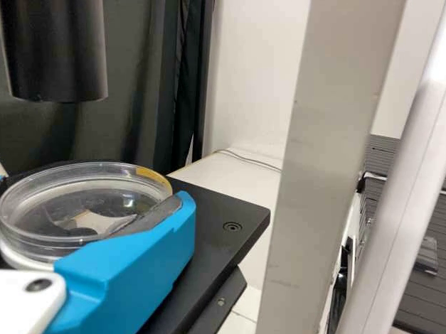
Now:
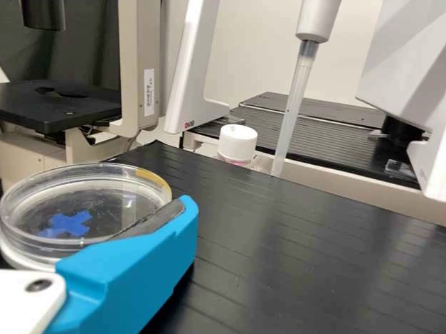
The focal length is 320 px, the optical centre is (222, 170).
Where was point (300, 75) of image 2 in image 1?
out of view
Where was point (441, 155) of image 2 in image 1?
out of view
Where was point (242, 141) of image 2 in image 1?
out of view
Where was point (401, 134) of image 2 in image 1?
out of view
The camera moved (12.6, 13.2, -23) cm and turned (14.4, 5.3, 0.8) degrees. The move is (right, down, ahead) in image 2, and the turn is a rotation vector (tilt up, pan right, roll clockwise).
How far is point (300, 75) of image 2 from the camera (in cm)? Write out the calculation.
Match in image 1: out of view, so can't triangulate
Estimated depth ~ 32.5 cm
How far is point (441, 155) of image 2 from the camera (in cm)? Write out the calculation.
Match in image 1: out of view, so can't triangulate
Estimated depth ~ 27.9 cm
